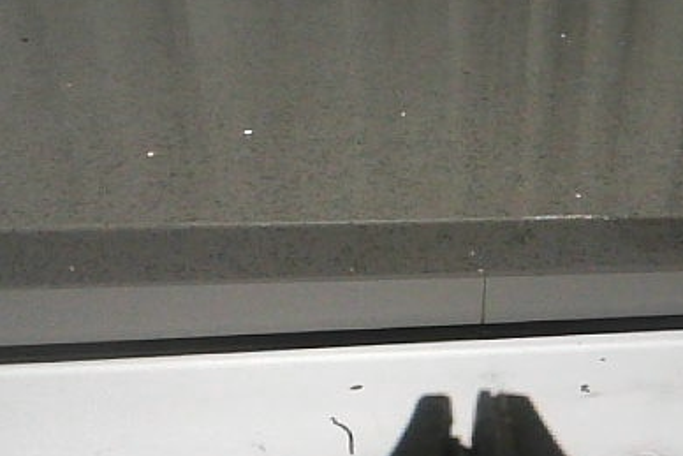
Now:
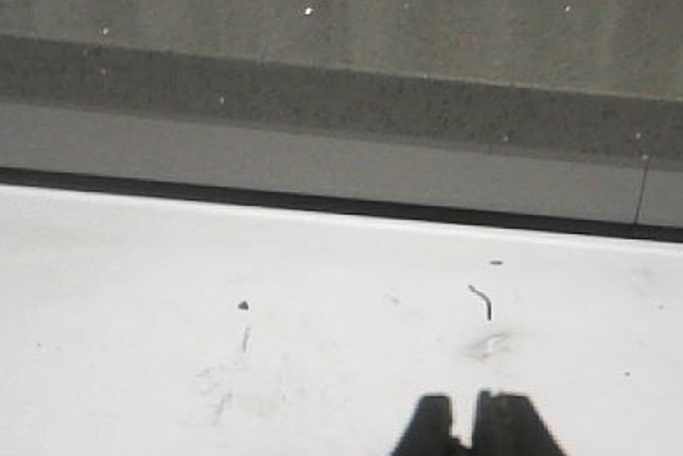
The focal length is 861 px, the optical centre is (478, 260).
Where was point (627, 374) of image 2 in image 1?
out of view
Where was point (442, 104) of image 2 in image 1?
[288, 247]
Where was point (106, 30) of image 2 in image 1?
out of view
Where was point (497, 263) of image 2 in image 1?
[356, 387]
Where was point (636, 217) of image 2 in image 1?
[482, 317]
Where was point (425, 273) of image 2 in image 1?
[289, 410]
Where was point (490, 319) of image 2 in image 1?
[352, 453]
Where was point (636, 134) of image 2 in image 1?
[470, 252]
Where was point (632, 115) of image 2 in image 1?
[464, 237]
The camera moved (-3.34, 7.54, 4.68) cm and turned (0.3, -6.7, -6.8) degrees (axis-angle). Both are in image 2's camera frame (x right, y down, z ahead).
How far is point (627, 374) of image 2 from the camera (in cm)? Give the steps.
Same point in image 1: out of view, so can't triangulate
Estimated depth ~ 42.2 cm
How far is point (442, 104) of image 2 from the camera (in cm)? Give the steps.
Same point in image 1: (288, 247)
Lens distortion: small
Corrected for the turn = (288, 247) rotated by (-0.3, 6.7, 6.8) degrees = (394, 236)
Shift in y = 236 - 104 = 132 px
Pixels from centre = 236 - 260 = -24 px
Depth = (focal length * move down - pixels from centre * move ahead) / shift = (861 * 7.54 - (-24) * 4.68) / 132 = (6491.94 - (-112.32)) / 132 = 6604.26 / 132 = 50.0 cm
